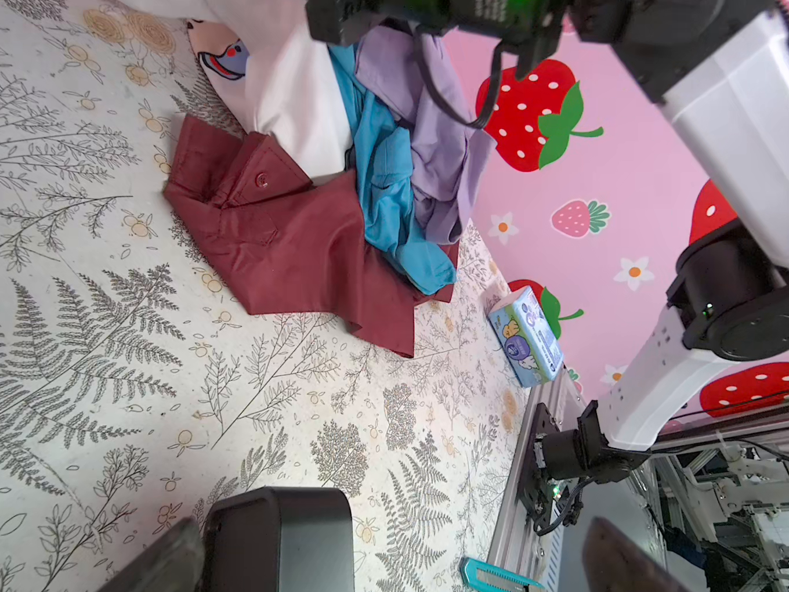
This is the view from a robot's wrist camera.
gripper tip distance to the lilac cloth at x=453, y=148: 346 mm.
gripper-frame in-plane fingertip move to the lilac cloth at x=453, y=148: Right: 55 mm, up: 47 mm.
